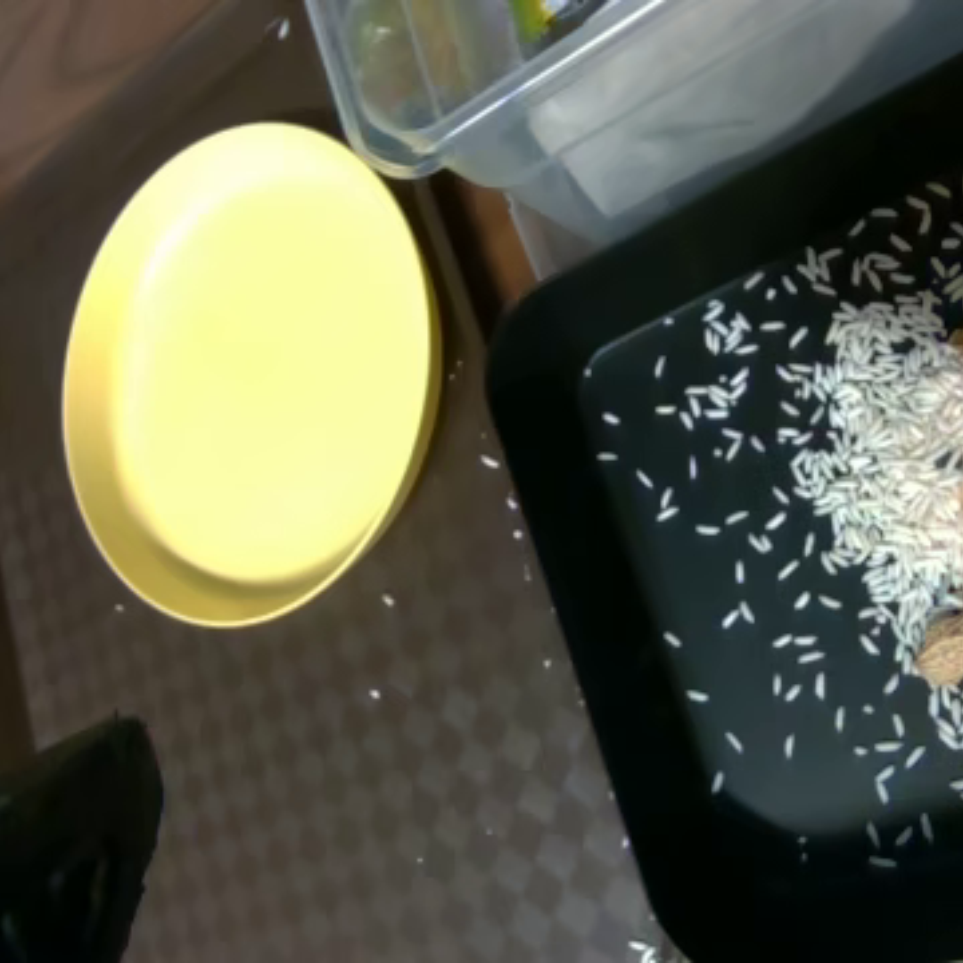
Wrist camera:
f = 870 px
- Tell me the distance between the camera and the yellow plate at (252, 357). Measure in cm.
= 33.1
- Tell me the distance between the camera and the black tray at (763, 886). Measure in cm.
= 23.9
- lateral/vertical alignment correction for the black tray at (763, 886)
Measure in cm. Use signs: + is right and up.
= (5.1, -13.1)
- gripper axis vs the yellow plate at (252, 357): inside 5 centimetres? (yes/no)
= No
